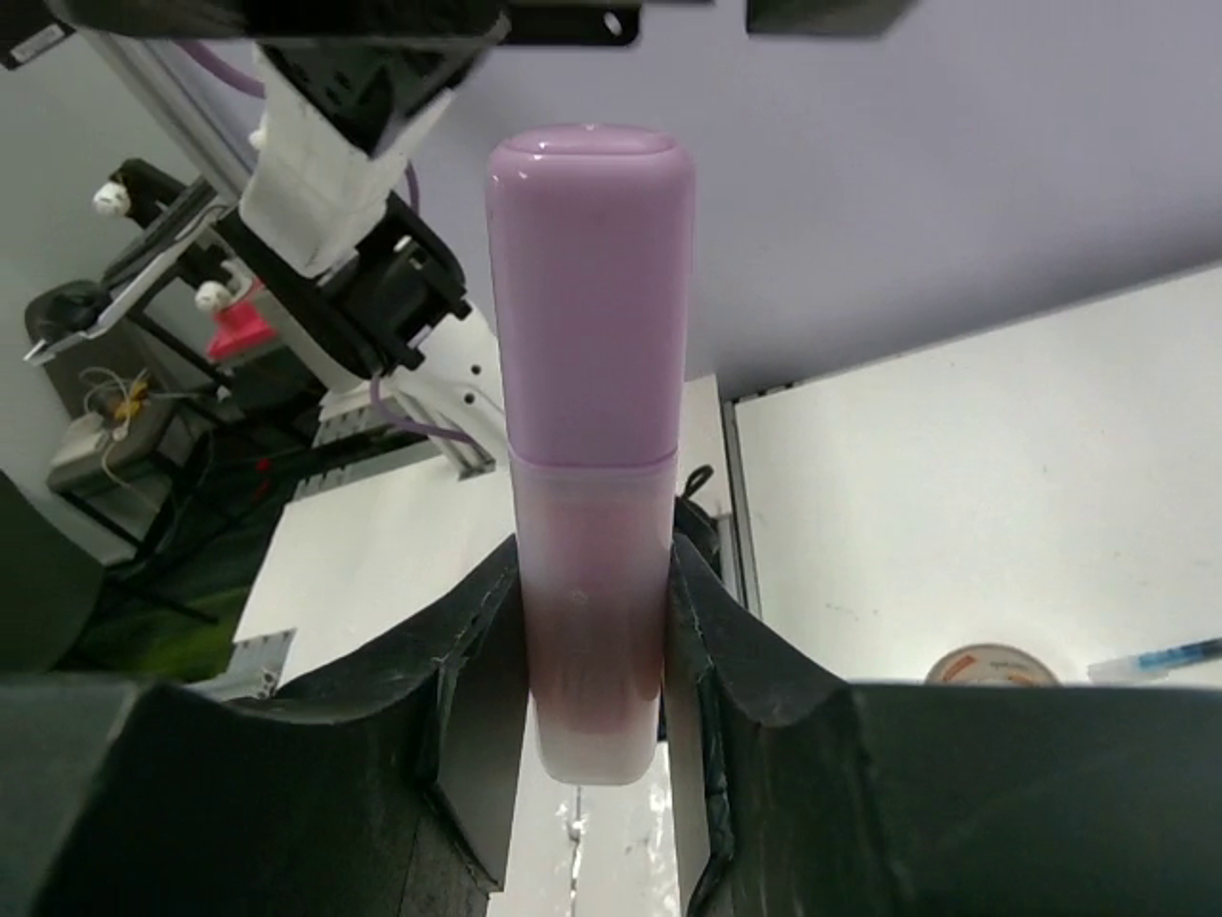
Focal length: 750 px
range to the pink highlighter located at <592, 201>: 8 cm.
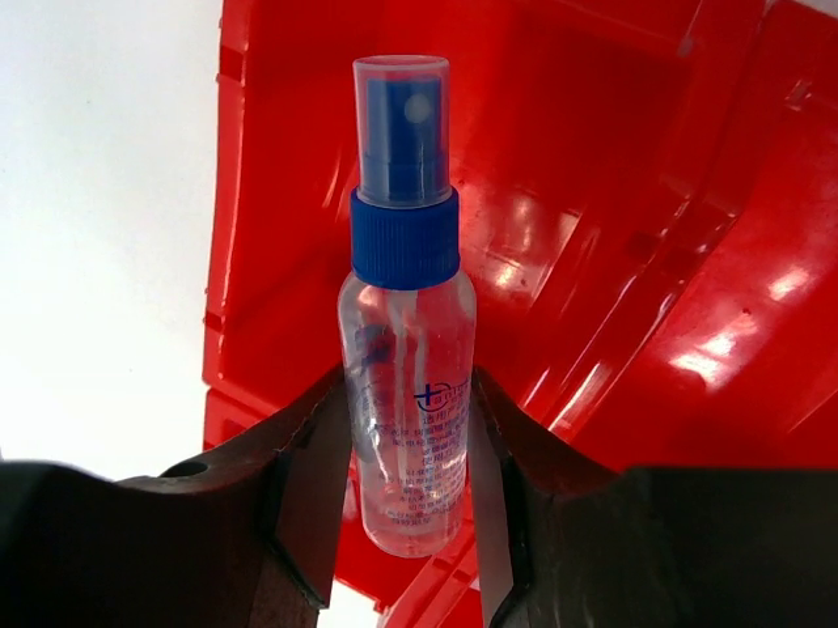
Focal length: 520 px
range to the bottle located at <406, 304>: 11 cm.
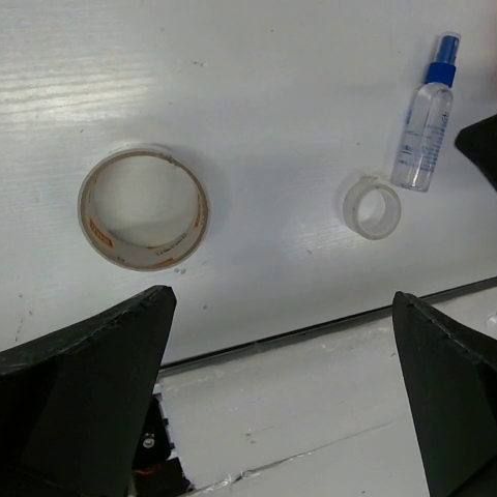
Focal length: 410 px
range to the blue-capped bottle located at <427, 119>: 35 cm.
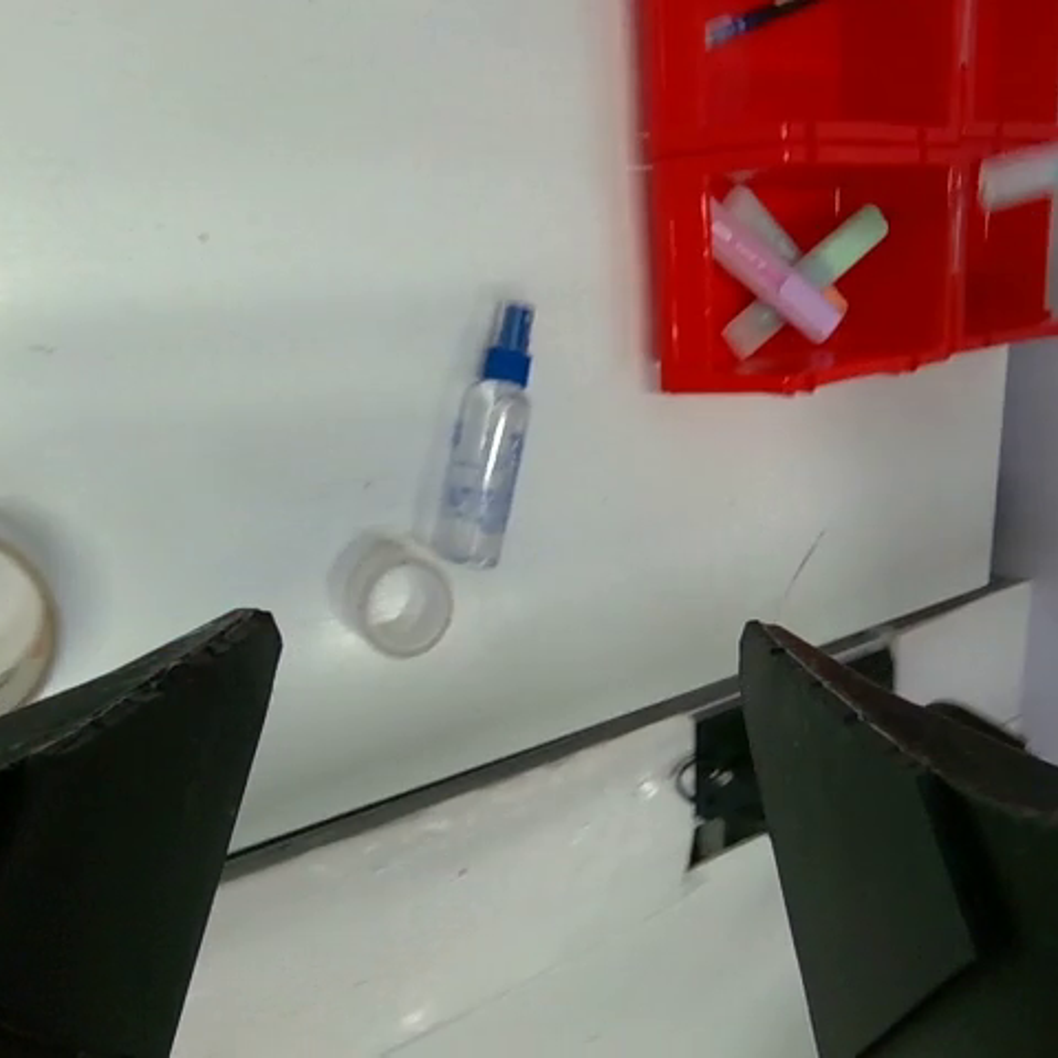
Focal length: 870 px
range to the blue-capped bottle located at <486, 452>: 44 cm.
